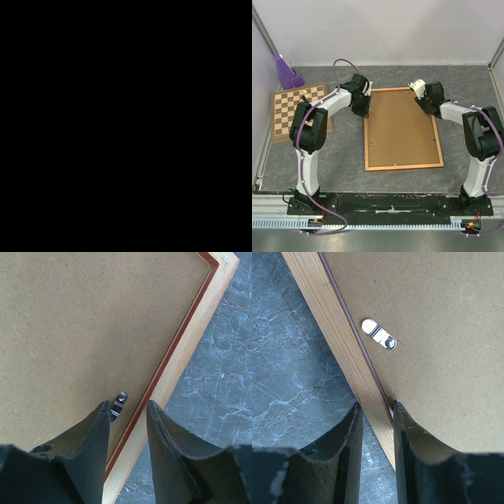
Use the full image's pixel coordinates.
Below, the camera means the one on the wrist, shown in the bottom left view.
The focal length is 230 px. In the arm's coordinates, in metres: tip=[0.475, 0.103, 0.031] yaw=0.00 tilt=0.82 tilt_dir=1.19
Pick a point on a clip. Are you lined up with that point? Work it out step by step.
Clip: pixel (119, 400)
Spot straight below the gripper: (122, 401)
Error right in the image: about -0.002 m
Error up in the image: about 0.001 m
Image right, in the arm's axes = (cos(yaw), sin(yaw)) = (cos(0.00), sin(0.00)) = (1.000, 0.000)
Image up, in the arm's axes = (-sin(yaw), cos(yaw)) = (0.000, 1.000)
Move = error right * image right + error up * image up = -0.002 * (1.000, 0.000) + 0.001 * (0.000, 1.000) = (-0.002, 0.001) m
New position = tip + move = (0.475, 0.103) + (-0.002, 0.001) = (0.473, 0.104) m
Distance to move = sqrt((-0.002)^2 + 0.001^2) = 0.002 m
Lined up (within 0.02 m)? 0.002 < 0.02, so yes
